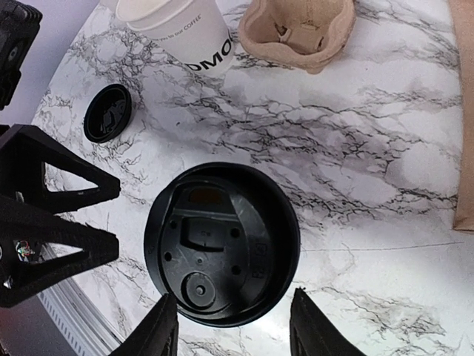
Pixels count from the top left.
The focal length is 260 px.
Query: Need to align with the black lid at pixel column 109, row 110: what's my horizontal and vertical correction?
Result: Left 18.0 centimeters; up 2.4 centimeters
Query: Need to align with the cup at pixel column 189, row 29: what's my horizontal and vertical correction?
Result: Left 3.8 centimeters; up 11.8 centimeters
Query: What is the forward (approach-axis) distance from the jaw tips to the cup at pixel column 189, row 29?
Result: 18.2 centimeters
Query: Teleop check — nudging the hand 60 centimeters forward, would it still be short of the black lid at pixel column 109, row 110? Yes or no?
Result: No
